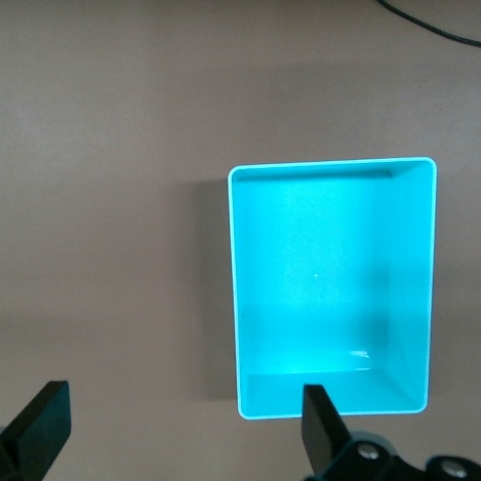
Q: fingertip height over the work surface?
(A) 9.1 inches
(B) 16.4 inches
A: B
